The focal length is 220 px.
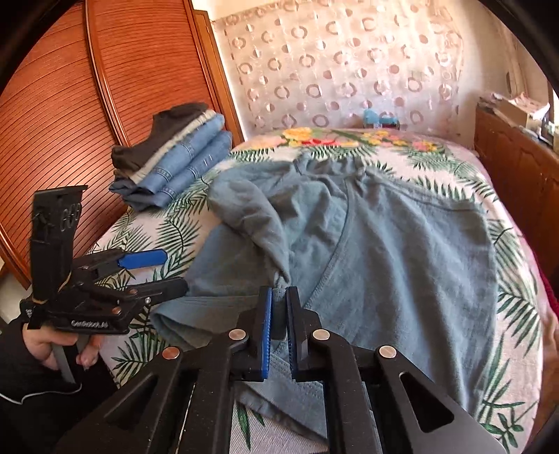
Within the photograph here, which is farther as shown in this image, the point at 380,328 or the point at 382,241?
the point at 382,241

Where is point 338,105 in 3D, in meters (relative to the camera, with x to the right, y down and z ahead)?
(0.537, -1.219, 1.675)

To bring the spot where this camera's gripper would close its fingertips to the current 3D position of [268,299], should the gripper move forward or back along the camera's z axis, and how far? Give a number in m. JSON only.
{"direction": "back", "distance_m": 0.026}

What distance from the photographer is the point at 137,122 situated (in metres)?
0.721

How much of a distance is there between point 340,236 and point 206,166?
1.026ft

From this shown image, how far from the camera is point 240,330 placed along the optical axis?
79 millimetres

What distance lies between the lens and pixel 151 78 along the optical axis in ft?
2.281

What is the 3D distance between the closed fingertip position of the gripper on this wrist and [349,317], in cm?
4.8

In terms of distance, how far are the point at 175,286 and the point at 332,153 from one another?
328 millimetres

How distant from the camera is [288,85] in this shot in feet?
5.522

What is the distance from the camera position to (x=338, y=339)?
0.074 meters

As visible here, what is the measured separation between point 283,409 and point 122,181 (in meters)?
0.423

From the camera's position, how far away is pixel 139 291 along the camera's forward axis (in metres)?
0.119

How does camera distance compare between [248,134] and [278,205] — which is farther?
[248,134]

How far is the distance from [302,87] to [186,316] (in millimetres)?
2128

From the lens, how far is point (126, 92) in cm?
61.2

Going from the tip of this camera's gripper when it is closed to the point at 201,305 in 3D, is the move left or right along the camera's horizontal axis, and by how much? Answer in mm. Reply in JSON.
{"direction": "left", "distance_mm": 58}

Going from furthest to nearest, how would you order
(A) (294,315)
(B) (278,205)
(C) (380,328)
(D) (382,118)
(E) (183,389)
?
(D) (382,118) → (B) (278,205) → (C) (380,328) → (A) (294,315) → (E) (183,389)

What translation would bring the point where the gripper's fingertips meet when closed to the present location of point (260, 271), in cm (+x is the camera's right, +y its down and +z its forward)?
(-1.5, -1.2, 3.5)

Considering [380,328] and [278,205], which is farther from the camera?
[278,205]

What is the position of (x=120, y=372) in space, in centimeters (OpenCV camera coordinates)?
(-13.3, 11.2, 11.9)

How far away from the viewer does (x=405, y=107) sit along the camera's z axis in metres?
1.397

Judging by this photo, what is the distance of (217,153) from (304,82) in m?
1.787

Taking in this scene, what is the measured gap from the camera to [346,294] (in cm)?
14.5

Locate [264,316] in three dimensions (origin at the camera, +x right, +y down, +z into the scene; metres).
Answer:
(-0.006, 0.033, 0.090)

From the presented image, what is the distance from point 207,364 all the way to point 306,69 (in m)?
2.159

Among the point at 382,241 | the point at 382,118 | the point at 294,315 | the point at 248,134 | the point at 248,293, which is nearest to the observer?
the point at 294,315
